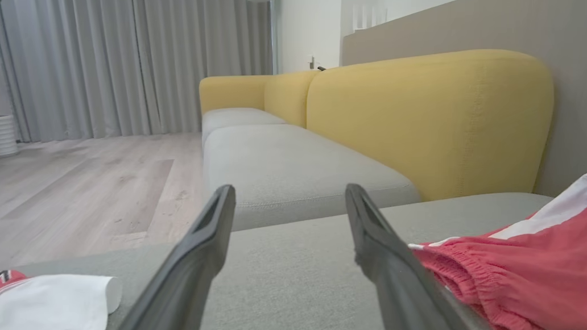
- Need depth of the yellow sofa backrest located at x=425, y=119 from the camera.
- Roughly 0.8 m.
- Give the depth of point x=71, y=49 relative to the camera.
- 3.0 m, roughly.
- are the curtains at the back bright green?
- No, they're grey.
- What's the camera depth reading for point x=280, y=305?
- Around 0.3 m.
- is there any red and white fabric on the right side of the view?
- Yes, a piece of red and white fabric is lying on the right.
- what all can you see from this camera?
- A sofa with grey seats, fabric items at the left and right edges, a wood-look floor, curtains and two gripper fingers.
